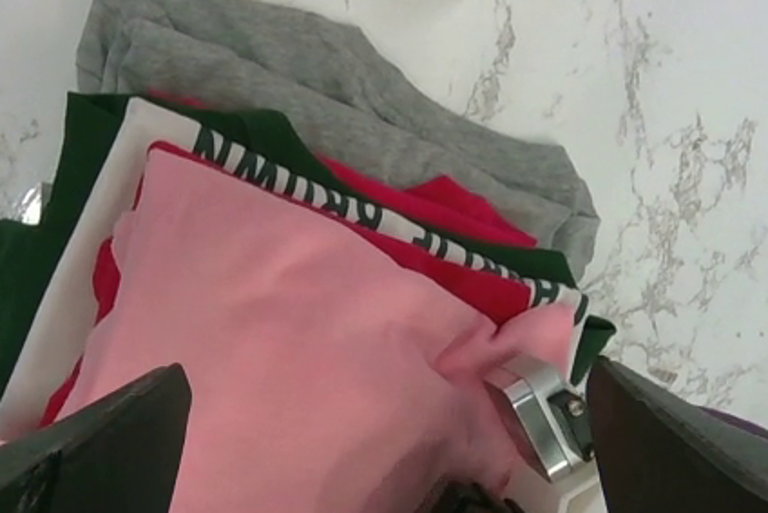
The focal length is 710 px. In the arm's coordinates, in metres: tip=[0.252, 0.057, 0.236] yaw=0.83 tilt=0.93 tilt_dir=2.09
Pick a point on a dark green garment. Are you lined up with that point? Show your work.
Dark green garment: pixel (17, 254)
Where the gripper would land if lowered straight down: (266, 342)
Error right in the picture ≈ -0.088 m
Error up in the picture ≈ 0.034 m
Picture right, in the arm's axes = (cos(yaw), sin(yaw)) = (cos(0.83), sin(0.83)) = (0.675, 0.738)
Picture up, in the arm's axes = (-sin(yaw), cos(yaw)) = (-0.738, 0.675)
Move = error right × picture right + error up × picture up = -0.088 × (0.675, 0.738) + 0.034 × (-0.738, 0.675) = (-0.084, -0.042) m
Target = tip + move = (0.252, 0.057) + (-0.084, -0.042) = (0.168, 0.015) m
Length of the move = √((-0.084)² + (-0.042)²) = 0.094 m
Lined up (within 0.02 m)? 0.094 ≥ 0.02, so no
